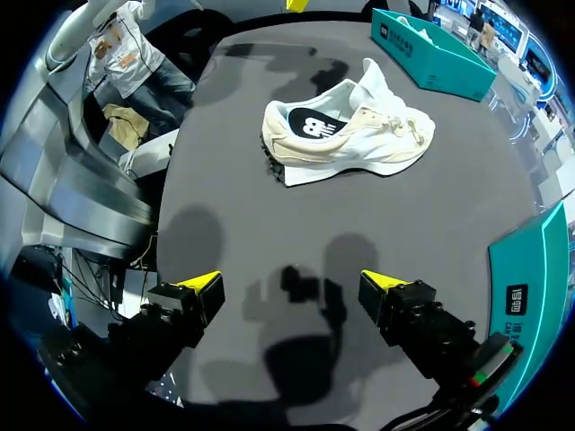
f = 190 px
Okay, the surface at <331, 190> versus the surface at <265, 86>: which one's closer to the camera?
the surface at <331, 190>
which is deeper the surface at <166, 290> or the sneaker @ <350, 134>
the sneaker @ <350, 134>
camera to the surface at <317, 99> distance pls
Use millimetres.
227 mm
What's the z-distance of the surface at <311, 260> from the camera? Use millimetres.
249 mm
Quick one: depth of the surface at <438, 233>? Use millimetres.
230 mm
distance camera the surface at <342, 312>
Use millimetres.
218 mm
